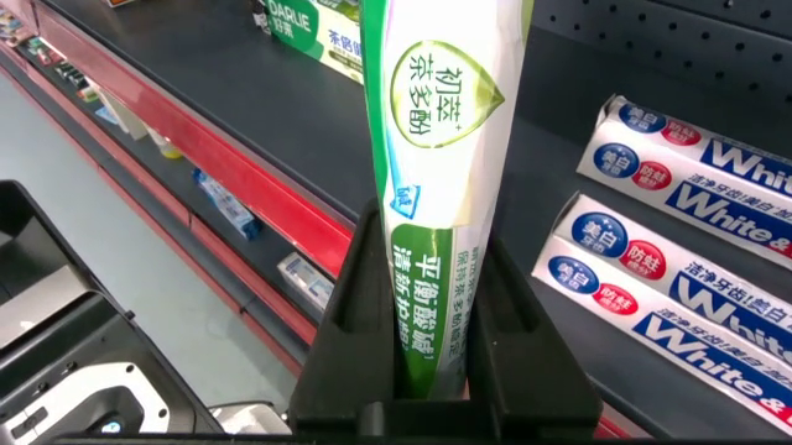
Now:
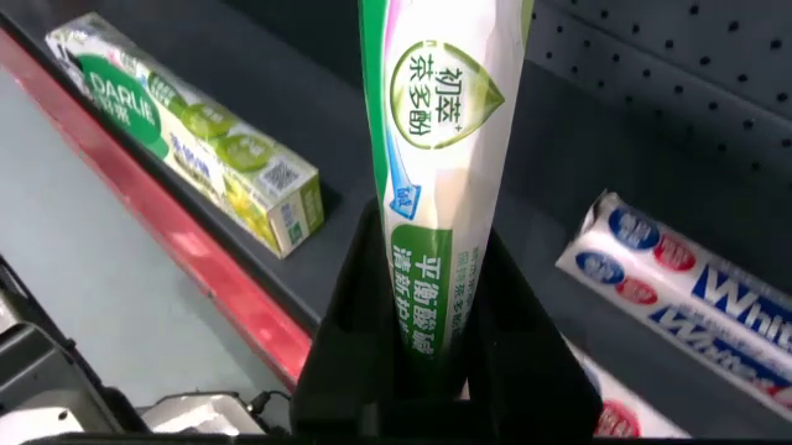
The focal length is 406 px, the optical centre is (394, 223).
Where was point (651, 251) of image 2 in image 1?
[659, 132]
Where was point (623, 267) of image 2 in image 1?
[637, 152]
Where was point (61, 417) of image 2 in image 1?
[128, 370]
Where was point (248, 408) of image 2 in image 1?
[282, 417]
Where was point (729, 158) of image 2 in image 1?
[727, 83]
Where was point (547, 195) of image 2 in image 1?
[563, 124]
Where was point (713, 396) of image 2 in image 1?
[734, 262]
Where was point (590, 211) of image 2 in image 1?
[602, 111]
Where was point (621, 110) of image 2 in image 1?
[624, 57]
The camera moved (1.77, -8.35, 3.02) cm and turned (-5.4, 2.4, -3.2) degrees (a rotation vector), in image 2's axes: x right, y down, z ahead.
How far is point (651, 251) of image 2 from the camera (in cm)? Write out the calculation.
In image 1: (659, 132)
Lens distortion: small
Corrected for the turn = (659, 132) rotated by (5.4, -2.4, 3.2) degrees = (647, 108)
Shift in y = 108 - 251 = -143 px
Pixels from centre = 108 - 223 = -115 px
Depth = (focal length * move down - pixels from centre * move ahead) / shift = (406 * (-8.35) - (-115) * 3.02) / (-143) = (-3390.1 - (-347.3)) / (-143) = -3042.8 / (-143) = 21.3 cm
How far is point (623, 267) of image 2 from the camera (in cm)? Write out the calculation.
In image 1: (637, 152)
Lens distortion: small
Corrected for the turn = (637, 152) rotated by (5.4, -2.4, 3.2) degrees = (623, 127)
Shift in y = 127 - 267 = -140 px
Pixels from centre = 127 - 223 = -96 px
Depth = (focal length * move down - pixels from centre * move ahead) / shift = (406 * (-8.35) - (-96) * 3.02) / (-140) = (-3390.1 - (-289.92)) / (-140) = -3100.18 / (-140) = 22.1 cm
